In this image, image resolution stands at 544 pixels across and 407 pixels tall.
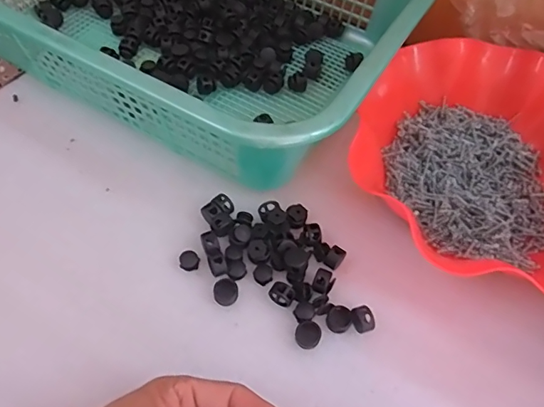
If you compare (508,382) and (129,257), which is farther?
(129,257)

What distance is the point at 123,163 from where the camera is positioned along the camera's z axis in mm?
384

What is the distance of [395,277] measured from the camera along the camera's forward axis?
1.105 ft

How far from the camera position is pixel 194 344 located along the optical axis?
1.006 feet

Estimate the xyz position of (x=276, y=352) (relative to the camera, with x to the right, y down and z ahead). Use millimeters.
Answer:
(3, 99, 309)

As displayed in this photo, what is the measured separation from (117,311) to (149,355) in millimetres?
41

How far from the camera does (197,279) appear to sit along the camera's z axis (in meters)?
0.331

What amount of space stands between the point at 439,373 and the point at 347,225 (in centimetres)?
12.1

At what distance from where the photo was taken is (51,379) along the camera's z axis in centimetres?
29.7

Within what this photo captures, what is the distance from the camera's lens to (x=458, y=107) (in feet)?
1.328

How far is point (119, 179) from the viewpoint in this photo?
14.85 inches

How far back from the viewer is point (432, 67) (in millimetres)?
409

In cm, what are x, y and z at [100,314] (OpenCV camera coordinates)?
(-11.9, 7.7, 32.3)

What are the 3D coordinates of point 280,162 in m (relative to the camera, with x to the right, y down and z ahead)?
(0.006, -0.031, 0.349)

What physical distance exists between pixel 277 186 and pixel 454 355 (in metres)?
0.174

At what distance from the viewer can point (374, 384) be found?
0.302 metres

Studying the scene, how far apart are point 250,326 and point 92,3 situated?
37.9cm

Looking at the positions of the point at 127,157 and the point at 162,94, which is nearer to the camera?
the point at 162,94

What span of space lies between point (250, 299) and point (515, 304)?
18.3cm

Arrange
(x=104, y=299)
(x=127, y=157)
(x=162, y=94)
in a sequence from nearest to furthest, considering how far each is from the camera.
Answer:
(x=162, y=94)
(x=104, y=299)
(x=127, y=157)

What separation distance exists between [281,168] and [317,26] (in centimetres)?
20.2

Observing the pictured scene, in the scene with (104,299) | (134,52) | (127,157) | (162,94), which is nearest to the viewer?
(162,94)

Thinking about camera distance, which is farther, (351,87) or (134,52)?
(134,52)
